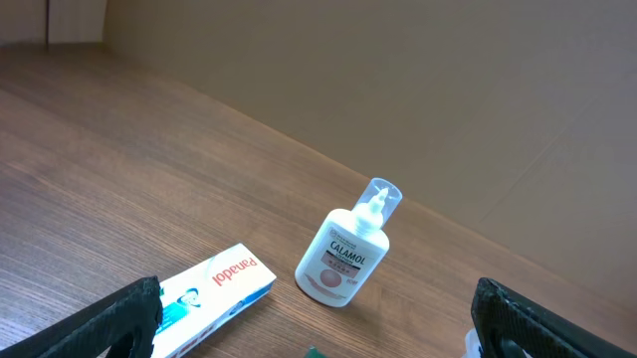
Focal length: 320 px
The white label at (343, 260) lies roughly 20 centimeters from the fingertips.
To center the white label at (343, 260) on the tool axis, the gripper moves 2 centimeters right and 12 centimeters down.
